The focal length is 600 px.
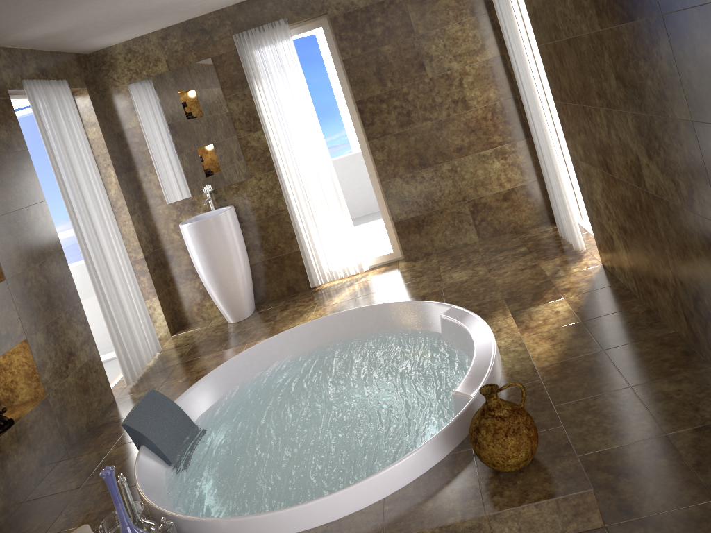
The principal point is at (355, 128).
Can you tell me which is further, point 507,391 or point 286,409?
point 286,409

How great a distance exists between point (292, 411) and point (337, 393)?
9.3 inches

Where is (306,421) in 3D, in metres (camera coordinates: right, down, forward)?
(-0.23, 1.38, 2.82)

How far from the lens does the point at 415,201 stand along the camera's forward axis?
502 centimetres

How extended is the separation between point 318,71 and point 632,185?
18.7 meters

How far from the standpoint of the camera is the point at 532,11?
3527mm

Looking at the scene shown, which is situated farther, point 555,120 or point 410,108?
point 410,108

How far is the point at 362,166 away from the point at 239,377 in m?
4.32

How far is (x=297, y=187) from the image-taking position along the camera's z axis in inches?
200

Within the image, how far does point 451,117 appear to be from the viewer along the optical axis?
4.94m

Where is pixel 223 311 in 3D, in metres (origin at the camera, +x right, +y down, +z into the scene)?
(-1.07, 1.48, 4.86)

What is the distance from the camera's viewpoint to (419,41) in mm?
4909

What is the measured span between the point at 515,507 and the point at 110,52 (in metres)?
4.54

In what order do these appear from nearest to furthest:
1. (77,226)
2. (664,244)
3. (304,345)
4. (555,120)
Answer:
1. (664,244)
2. (304,345)
3. (77,226)
4. (555,120)

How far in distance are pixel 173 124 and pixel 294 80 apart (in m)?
1.11

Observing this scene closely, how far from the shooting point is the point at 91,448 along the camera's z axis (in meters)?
3.44

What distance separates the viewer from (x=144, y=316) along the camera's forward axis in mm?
4659

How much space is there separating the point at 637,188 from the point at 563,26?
2.89 feet

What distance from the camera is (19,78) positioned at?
4.11 m

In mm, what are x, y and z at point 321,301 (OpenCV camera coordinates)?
(-272, 1369, 4748)

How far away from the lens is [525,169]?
4928 mm

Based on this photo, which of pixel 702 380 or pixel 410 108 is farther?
pixel 410 108

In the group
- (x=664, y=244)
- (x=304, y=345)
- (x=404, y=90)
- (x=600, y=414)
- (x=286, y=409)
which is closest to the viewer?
(x=600, y=414)
